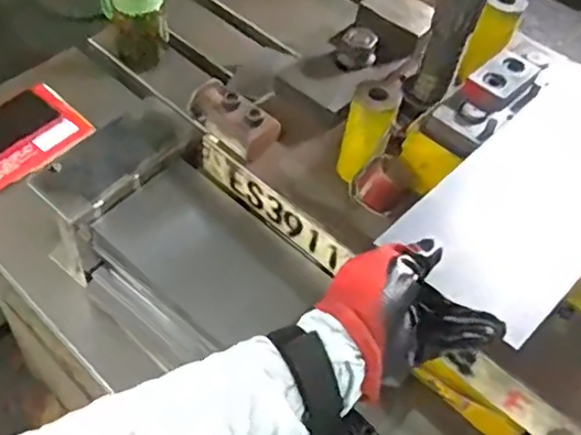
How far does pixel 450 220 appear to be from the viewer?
1.682ft

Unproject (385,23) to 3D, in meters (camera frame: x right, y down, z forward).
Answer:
(0.100, -0.209, 0.731)

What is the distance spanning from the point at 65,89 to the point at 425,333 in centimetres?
68.3

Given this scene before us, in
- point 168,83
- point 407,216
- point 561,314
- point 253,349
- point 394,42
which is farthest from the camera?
point 168,83

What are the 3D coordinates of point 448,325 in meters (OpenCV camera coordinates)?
(0.105, 0.073, 0.445)

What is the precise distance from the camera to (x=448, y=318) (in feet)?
1.466

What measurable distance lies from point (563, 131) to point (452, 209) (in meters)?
0.134

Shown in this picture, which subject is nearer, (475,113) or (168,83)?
(475,113)

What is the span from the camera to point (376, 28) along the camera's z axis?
732 millimetres

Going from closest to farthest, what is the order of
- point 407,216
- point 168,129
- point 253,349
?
point 253,349 → point 407,216 → point 168,129

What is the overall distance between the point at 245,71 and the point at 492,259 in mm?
495

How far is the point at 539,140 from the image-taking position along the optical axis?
22.31 inches

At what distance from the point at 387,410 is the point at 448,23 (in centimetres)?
35.3

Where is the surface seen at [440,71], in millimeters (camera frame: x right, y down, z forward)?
(135, -133, 617)

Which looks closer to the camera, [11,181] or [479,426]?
[479,426]

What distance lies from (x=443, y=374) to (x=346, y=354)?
265mm

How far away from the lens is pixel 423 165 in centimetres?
60.0

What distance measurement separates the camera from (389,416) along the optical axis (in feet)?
2.033

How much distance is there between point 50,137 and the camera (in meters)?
0.797

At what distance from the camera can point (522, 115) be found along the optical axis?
58.1 centimetres

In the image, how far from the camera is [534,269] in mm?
490

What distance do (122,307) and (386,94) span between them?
0.330 m

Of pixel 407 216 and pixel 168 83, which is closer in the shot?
pixel 407 216
